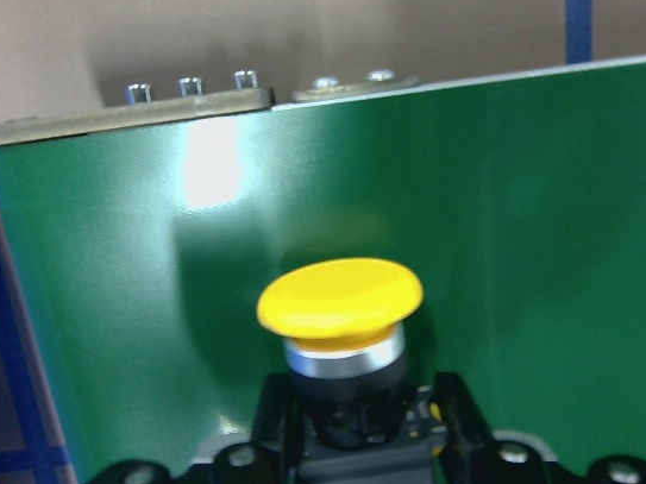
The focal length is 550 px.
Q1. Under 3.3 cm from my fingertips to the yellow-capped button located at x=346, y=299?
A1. No

